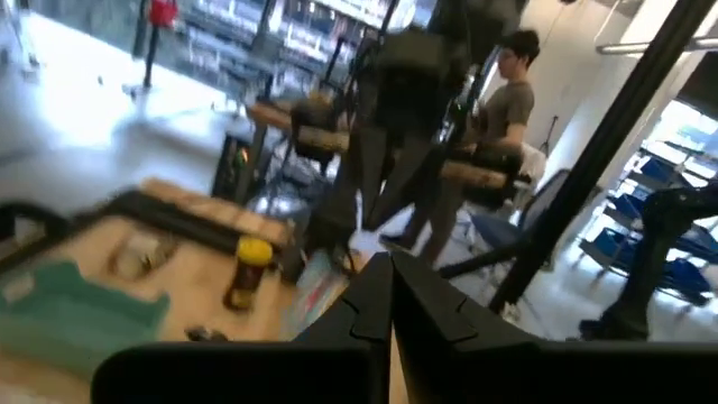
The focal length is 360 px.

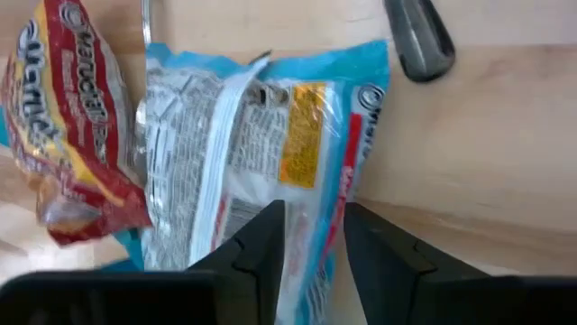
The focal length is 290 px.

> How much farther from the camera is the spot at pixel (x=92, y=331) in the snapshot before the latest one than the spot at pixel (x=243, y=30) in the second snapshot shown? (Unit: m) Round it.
0.3 m
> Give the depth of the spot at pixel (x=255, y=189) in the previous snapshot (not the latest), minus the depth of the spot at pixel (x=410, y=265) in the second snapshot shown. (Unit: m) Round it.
2.2 m
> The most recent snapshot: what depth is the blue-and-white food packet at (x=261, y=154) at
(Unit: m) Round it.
Approximately 0.1 m
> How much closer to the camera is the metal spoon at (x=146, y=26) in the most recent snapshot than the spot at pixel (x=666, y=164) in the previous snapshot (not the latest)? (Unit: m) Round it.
3.8 m
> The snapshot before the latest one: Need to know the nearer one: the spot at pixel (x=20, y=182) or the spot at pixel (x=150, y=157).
The spot at pixel (x=20, y=182)
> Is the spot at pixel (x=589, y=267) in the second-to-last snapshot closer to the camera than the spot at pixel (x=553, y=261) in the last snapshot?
No
